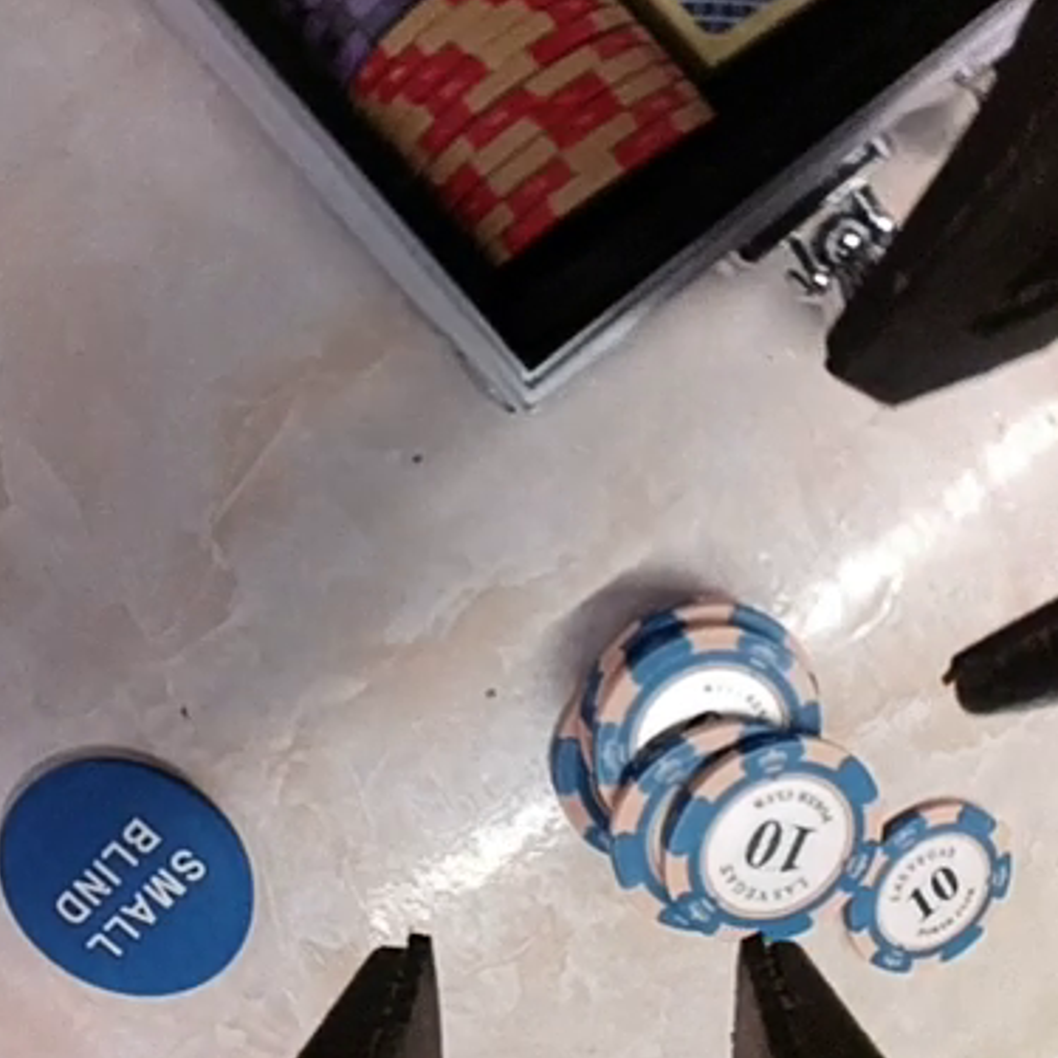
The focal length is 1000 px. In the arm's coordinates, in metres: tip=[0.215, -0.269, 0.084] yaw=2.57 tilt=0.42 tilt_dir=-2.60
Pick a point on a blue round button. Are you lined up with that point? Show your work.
Blue round button: pixel (128, 887)
Where the gripper would land: (496, 749)
Gap right in the image ≈ -0.069 m
Gap up in the image ≈ -0.023 m
Image right, in the arm's axes = (cos(yaw), sin(yaw)) = (cos(2.57), sin(2.57)) = (-0.841, 0.541)
Image up, in the arm's axes = (-sin(yaw), cos(yaw)) = (-0.541, -0.841)
Move = gap right × image right + gap up × image up = -0.069 × (-0.841, 0.541) + (-0.023) × (-0.541, -0.841) = (0.070, -0.018) m
Target = tip + move = (0.215, -0.269) + (0.070, -0.018) = (0.285, -0.287) m
Distance to move = √(0.070² + (-0.018)²) = 0.072 m
Lined up (within 0.02 m)? 0.072 ≥ 0.02, so no
